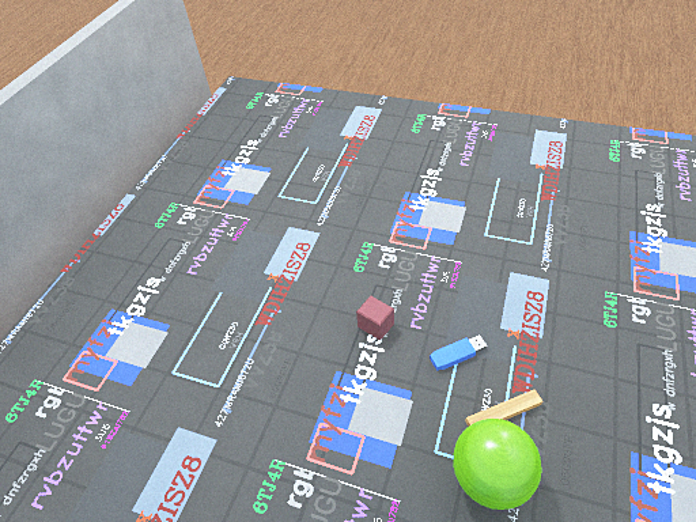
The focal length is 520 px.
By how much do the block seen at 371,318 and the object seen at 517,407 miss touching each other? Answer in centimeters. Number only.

10

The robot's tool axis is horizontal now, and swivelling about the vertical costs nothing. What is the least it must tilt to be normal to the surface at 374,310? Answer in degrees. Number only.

89

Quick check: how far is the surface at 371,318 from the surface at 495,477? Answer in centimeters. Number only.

16

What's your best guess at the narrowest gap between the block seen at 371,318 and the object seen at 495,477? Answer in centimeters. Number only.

11

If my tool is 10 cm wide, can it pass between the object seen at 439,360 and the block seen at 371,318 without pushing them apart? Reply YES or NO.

NO.

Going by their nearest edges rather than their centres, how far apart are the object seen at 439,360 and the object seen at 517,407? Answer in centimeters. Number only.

5

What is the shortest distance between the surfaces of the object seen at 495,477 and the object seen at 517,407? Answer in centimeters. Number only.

1

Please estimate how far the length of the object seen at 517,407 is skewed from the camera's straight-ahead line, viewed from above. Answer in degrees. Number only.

74

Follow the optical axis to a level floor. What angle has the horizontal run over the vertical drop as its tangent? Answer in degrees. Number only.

40

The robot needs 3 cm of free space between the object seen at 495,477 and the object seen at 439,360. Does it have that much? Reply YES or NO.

YES.

